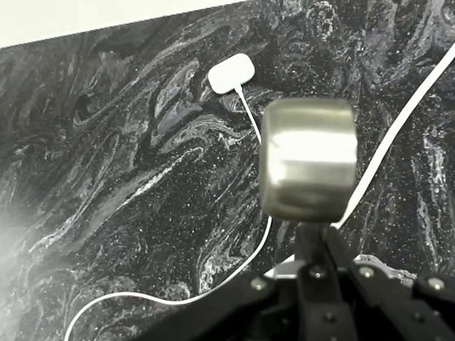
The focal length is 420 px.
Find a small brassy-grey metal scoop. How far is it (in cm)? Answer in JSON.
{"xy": [309, 161], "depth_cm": 13.0}
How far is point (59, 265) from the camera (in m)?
0.510
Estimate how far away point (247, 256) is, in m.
0.428
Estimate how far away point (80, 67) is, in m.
0.697
